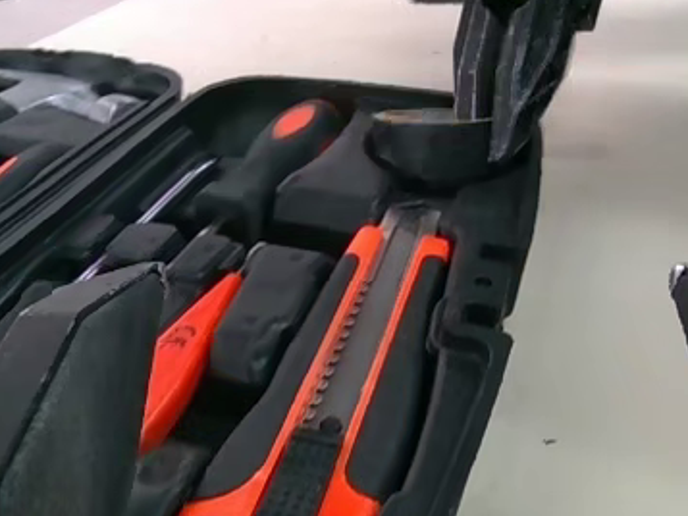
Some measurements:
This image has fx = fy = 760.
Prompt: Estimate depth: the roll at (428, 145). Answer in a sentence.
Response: The roll at (428, 145) has a depth from the camera of 25.3 cm.

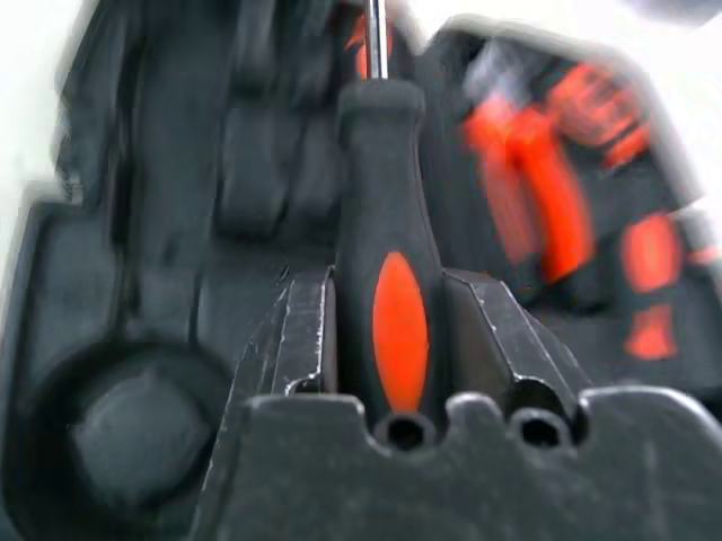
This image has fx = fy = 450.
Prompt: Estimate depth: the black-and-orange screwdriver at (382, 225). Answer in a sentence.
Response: The black-and-orange screwdriver at (382, 225) has a depth from the camera of 8.9 cm.

